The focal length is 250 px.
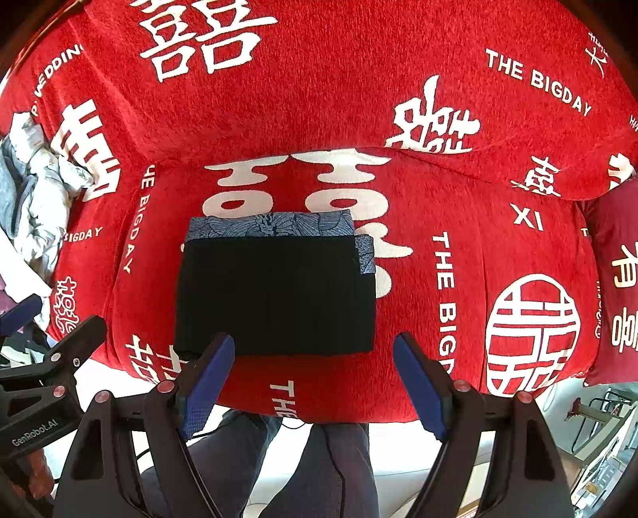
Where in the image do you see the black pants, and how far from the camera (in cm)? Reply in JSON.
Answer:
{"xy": [277, 295], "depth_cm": 32.3}

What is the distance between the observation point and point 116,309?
1.364 feet

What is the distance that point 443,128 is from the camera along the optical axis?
34.3 cm

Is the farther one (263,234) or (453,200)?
(453,200)

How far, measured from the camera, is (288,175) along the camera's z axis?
1.430ft

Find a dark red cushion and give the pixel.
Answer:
(614,279)

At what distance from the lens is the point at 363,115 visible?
33.6cm

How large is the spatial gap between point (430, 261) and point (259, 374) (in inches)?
13.47

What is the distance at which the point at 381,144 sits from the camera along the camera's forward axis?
380mm

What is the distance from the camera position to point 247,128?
38.0cm

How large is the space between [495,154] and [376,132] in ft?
0.873

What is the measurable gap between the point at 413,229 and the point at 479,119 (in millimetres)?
265

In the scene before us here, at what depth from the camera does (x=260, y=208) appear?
0.420 m

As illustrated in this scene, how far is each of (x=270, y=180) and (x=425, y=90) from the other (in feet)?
1.066

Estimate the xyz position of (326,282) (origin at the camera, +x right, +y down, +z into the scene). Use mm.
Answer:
(18, 14, 323)

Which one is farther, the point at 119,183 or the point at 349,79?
the point at 119,183

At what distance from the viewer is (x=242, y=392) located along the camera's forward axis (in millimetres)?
380

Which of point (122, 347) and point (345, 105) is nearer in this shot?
point (345, 105)

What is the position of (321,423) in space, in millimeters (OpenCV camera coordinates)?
(16, 283, 396)
